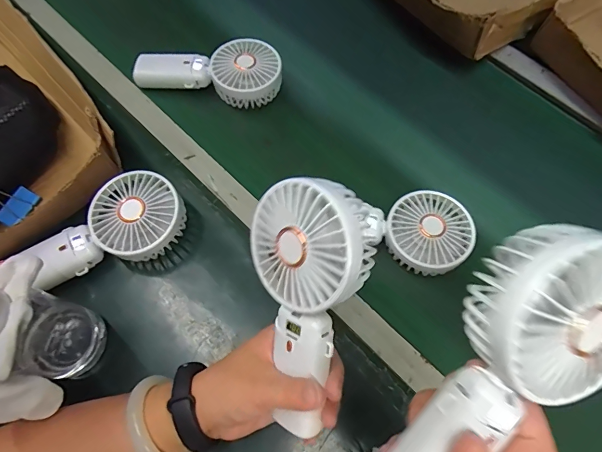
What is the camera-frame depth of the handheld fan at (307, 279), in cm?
28.1
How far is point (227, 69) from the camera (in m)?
0.470
